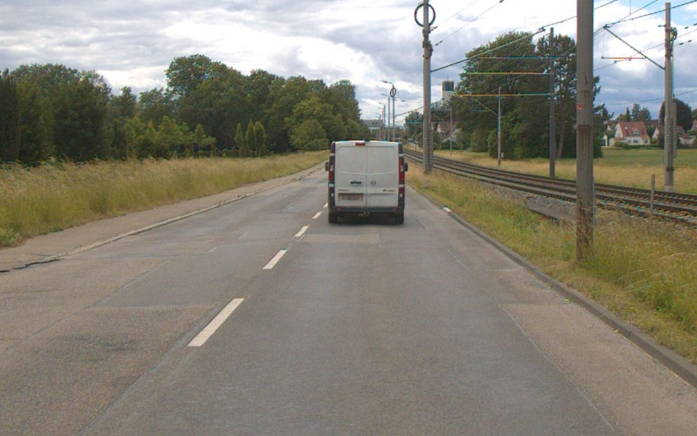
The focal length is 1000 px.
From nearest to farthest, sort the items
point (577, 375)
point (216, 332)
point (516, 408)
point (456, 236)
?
point (516, 408) < point (577, 375) < point (216, 332) < point (456, 236)

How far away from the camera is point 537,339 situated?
8.75 meters

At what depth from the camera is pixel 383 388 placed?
686cm

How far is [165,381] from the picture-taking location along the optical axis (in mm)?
7190

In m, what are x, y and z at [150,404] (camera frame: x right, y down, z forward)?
(-1.25, 1.12, 6.49)

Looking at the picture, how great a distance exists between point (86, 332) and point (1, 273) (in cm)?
717

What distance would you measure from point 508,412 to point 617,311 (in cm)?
366

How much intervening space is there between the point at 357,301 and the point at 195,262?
17.4ft

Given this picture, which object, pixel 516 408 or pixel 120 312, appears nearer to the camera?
pixel 516 408

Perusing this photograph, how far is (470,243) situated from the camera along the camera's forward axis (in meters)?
18.7

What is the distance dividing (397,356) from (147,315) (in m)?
3.29

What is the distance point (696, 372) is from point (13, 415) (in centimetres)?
457

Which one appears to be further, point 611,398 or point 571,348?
point 571,348

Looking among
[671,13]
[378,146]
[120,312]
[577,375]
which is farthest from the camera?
[671,13]

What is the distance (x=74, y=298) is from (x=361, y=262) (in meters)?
4.69

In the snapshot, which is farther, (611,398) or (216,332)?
(216,332)

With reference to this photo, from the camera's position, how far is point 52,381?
7139 mm

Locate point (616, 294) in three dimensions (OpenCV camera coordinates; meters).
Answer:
(2.84, 0.77, 10.54)

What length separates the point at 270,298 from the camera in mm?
11463

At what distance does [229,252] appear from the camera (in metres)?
17.4

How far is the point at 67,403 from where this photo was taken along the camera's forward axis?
21.4 feet

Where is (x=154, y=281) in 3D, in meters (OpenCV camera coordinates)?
(-2.58, 0.80, 13.50)

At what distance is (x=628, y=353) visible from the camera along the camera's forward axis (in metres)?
8.04
